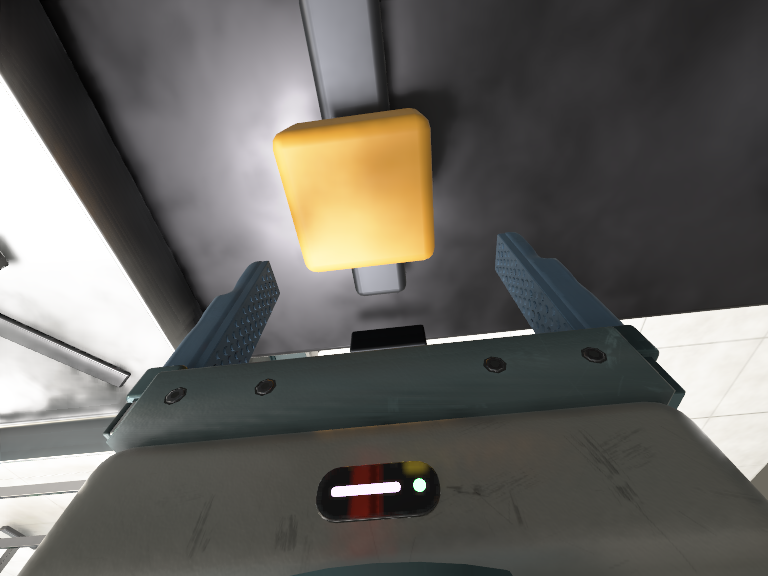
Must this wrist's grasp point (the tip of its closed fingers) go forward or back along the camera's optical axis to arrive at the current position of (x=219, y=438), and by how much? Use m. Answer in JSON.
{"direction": "back", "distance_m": 0.099}

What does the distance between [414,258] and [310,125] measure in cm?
9.6

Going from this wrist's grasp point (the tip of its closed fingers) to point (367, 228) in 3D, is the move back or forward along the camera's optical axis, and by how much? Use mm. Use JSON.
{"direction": "forward", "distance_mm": 30}

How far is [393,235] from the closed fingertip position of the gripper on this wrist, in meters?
0.039

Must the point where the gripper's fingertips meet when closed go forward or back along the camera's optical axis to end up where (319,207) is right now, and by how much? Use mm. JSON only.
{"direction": "forward", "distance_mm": 22}

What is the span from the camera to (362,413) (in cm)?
6.4

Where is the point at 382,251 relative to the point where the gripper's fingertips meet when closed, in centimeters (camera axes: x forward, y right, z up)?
(3.8, -0.1, 1.1)

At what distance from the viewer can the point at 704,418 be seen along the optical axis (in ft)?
6.146

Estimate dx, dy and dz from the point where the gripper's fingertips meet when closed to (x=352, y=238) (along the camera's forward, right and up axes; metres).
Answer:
(0.033, -0.019, 0.018)

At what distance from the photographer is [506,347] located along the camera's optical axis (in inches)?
2.91

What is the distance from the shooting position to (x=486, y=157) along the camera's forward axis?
26.8cm

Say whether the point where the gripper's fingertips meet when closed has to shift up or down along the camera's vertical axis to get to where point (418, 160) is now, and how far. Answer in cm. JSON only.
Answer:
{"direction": "up", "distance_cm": 5.6}

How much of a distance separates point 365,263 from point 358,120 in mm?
81

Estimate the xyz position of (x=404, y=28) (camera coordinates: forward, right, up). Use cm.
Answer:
(22.2, 1.4, 17.6)

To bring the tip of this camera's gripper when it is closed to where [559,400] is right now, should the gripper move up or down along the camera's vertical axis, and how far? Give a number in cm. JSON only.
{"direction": "down", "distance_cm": 3.3}

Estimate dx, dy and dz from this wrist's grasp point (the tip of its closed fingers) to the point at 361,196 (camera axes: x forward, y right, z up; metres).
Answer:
(0.019, -0.012, 0.040)

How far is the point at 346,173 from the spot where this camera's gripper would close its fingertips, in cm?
5.5

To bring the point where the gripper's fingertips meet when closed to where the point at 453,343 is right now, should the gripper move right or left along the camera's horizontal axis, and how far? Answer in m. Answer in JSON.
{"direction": "right", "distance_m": 0.017}

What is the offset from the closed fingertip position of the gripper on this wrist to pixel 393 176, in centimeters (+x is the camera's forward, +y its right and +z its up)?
(1.4, 0.5, 4.9)

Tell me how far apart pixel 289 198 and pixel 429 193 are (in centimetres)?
7.9
